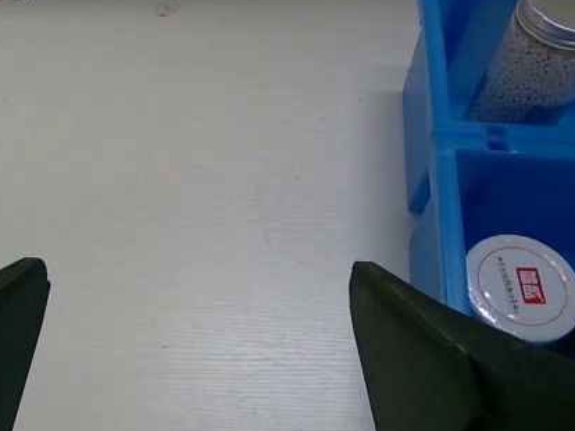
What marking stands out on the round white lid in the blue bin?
A red square with white characters
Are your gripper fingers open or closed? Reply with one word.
Open
What's the camera's distance to the white table at pixel (171, 180), in cm?
Roughly 44.0 centimetres.
Is pixel (518, 56) more distant from the camera than 20 centimetres?
Yes.
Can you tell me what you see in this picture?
Your two dark gripper fingers are above a mostly bare whitish table, with blue bins on the right holding a jar of small pale beads and a round container with a white lid.
